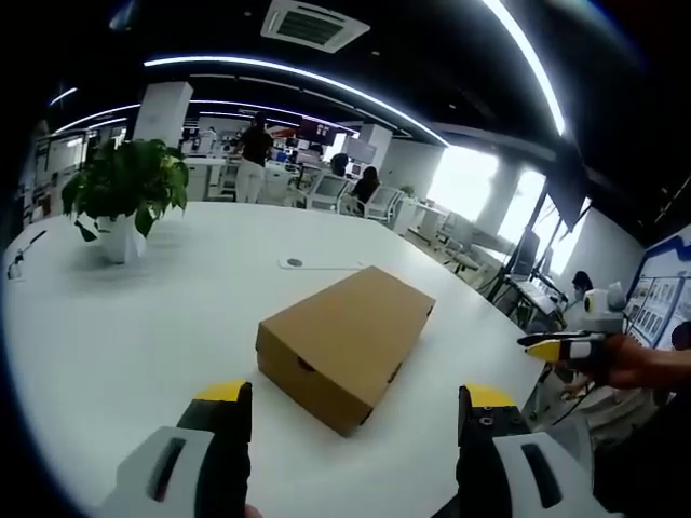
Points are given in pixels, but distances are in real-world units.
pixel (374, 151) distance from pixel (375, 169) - 0.6 m.
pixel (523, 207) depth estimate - 3.2 m.
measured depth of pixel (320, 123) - 2.6 m.
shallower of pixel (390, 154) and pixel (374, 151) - Pixel (374, 151).
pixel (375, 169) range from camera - 3.0 m.
